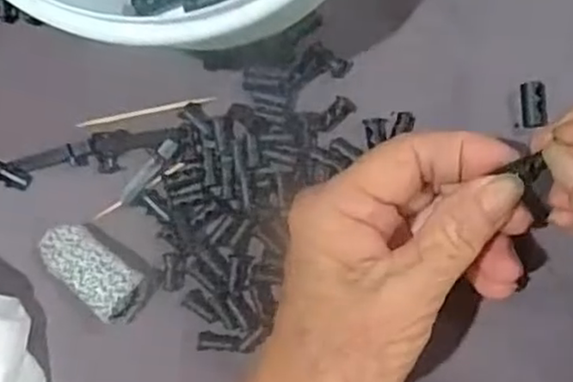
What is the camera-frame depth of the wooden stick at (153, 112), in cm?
28.9
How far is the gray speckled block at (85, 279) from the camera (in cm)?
29.0
